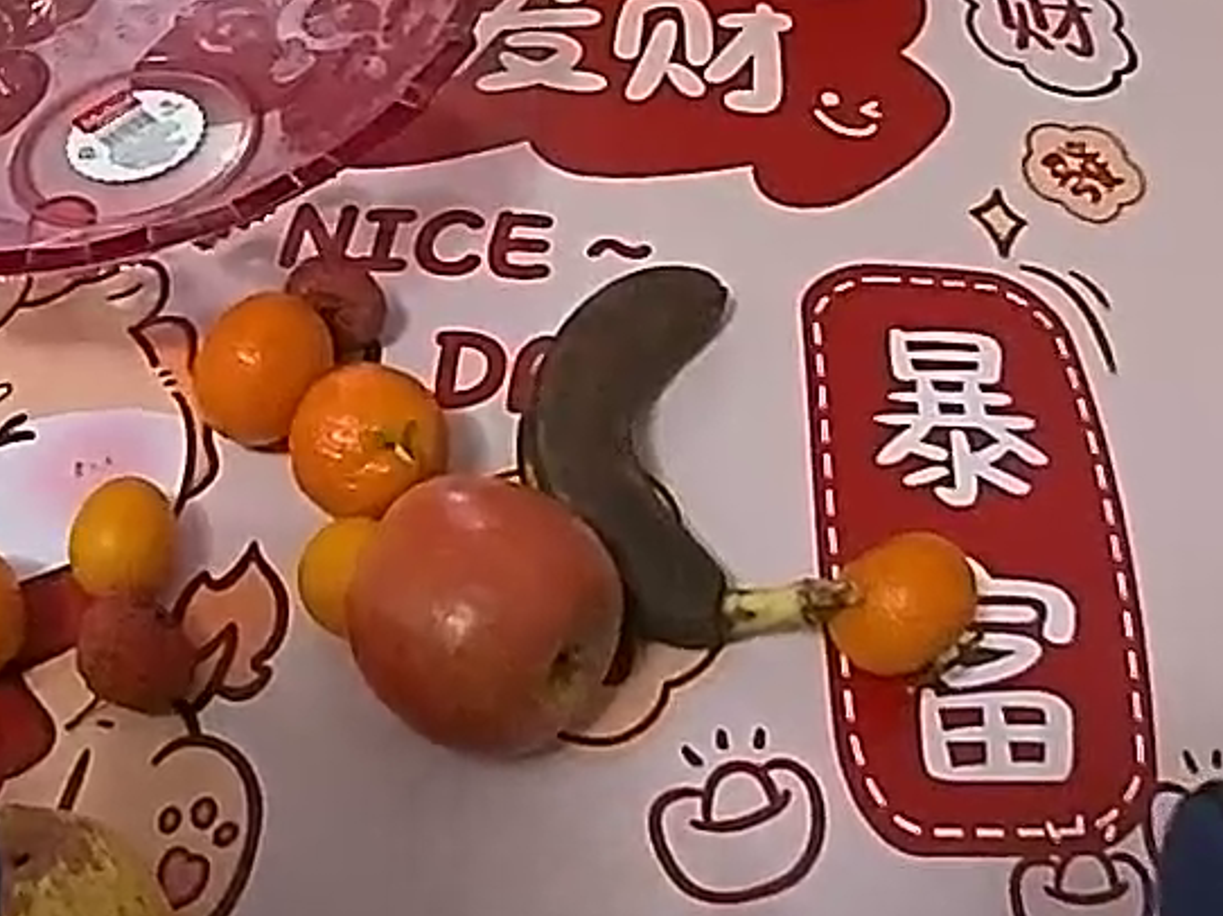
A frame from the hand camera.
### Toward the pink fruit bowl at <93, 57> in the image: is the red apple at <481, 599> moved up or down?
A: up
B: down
A

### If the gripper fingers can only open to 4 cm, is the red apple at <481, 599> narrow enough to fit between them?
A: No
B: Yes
A

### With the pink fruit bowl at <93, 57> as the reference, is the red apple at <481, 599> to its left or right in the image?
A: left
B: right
B

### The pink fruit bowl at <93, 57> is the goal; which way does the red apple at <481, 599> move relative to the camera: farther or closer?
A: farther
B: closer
A

